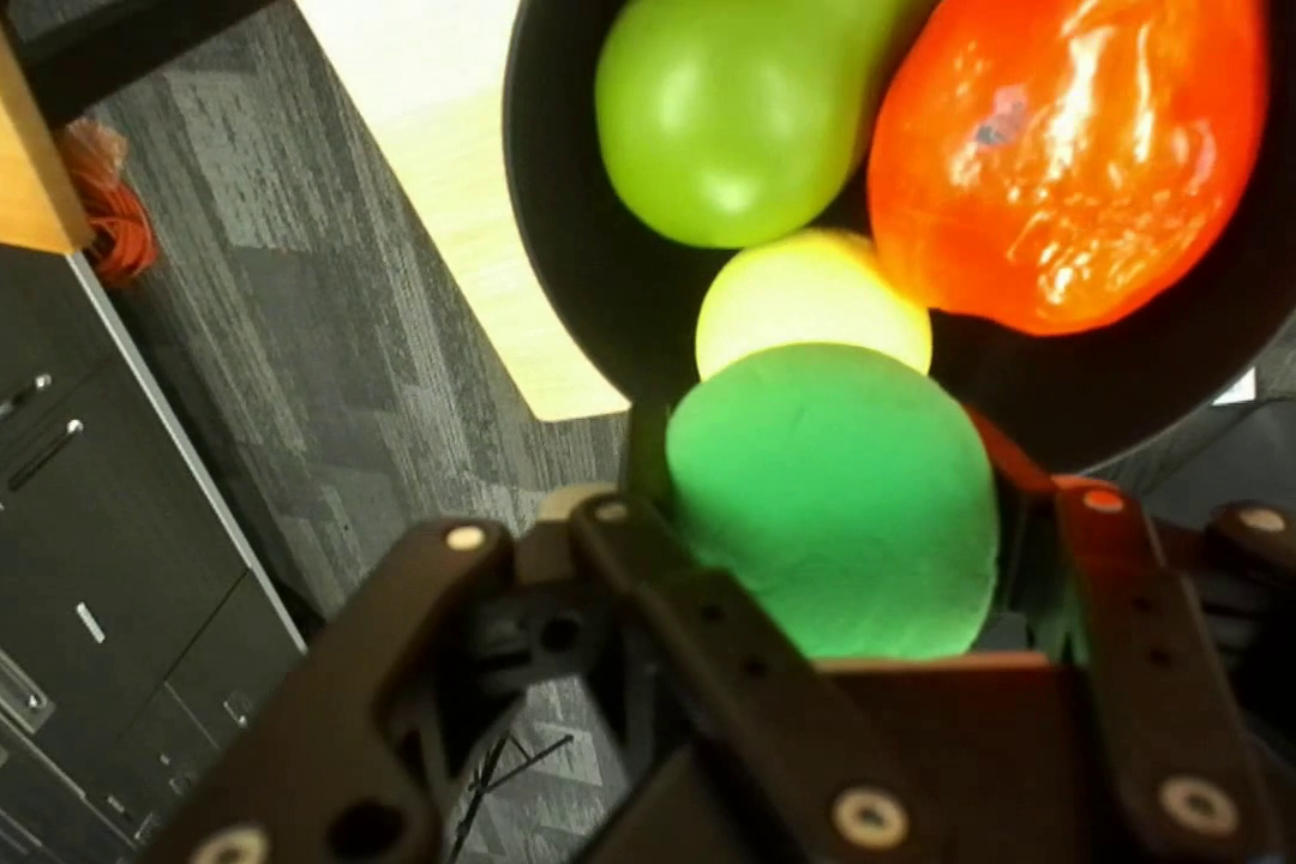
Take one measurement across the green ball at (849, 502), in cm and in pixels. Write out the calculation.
Actual size ≈ 4.9 cm
Endpoints: (673, 502), (994, 502)
Size in pixels = 994 − 673 = 321 px
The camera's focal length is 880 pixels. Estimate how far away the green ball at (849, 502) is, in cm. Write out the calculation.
Distance = focal length × actual size / size in pixels = 880 × 4.9 / 321 = 13.4 cm
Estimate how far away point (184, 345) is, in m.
1.52
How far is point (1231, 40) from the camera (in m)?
0.15
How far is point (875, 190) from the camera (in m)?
0.19
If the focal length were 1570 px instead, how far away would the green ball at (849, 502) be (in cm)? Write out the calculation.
Distance = focal length × actual size / size in pixels = 1570 × 4.9 / 321 = 24.0 cm
